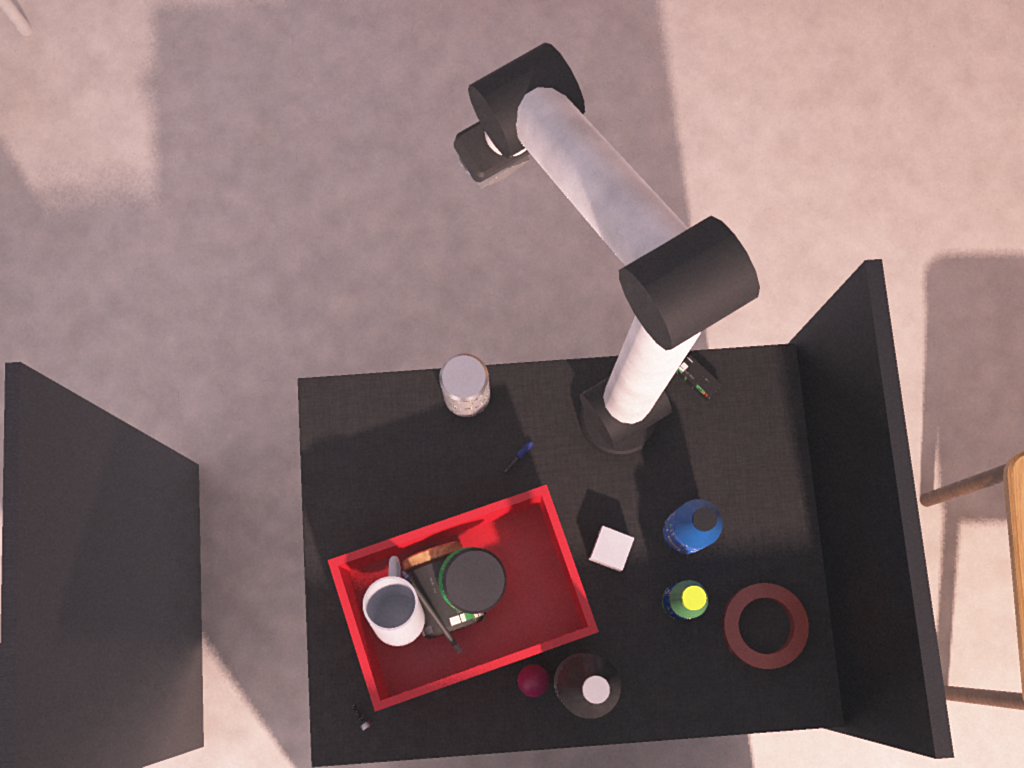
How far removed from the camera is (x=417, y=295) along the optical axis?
253.2 cm

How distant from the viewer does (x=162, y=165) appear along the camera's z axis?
2594 mm

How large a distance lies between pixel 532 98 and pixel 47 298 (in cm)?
167.3

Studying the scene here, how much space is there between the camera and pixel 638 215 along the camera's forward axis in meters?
1.068

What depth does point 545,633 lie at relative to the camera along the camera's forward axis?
164.3cm

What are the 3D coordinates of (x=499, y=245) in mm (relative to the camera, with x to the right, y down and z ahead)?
(-27, -296, 2556)

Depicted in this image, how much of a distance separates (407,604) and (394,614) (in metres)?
0.021

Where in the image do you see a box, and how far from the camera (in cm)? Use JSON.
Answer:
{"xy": [698, 377], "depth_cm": 170.0}

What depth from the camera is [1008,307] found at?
2529 mm

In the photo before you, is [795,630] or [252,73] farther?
[252,73]

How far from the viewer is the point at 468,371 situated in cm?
159.9

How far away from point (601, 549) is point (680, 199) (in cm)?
116.5

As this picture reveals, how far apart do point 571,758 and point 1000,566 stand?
94.5 centimetres

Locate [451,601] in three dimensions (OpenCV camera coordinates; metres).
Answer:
(-0.077, 0.278, 1.529)

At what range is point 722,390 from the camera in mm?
1719

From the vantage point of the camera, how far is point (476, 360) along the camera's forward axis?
1.602 metres

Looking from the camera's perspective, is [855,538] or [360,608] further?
[360,608]

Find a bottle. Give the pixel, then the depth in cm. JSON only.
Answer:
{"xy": [587, 685], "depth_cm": 133.9}

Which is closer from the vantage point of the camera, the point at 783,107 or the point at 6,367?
the point at 6,367
